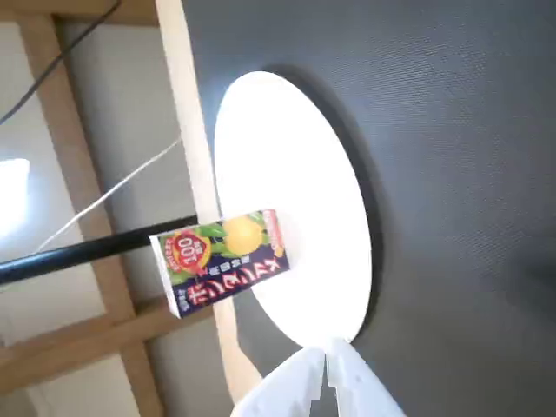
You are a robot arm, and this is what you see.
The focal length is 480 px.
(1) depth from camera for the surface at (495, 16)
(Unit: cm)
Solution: That's 12.0 cm.
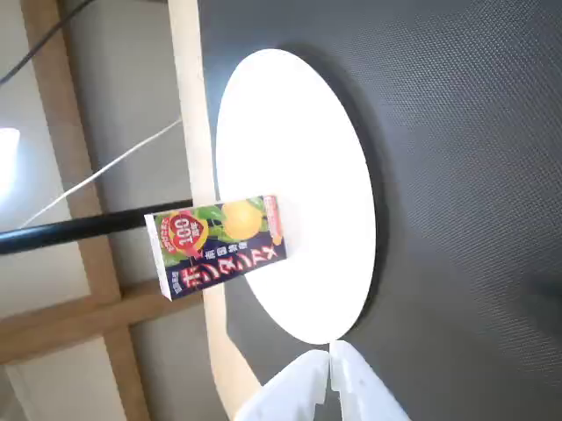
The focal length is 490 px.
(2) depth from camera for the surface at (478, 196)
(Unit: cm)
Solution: That's 14.5 cm.
